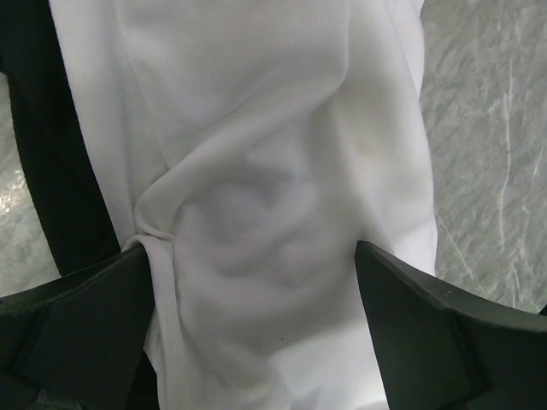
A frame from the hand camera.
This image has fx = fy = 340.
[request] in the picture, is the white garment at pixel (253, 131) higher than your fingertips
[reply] yes
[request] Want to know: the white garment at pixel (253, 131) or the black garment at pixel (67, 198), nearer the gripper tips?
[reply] the white garment
